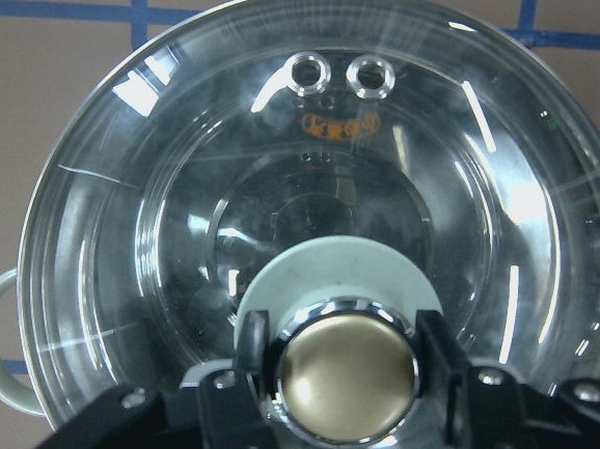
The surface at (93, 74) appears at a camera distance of 307 mm.
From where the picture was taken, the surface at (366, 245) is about 159 mm away.
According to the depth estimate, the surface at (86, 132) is 182 mm from the camera.
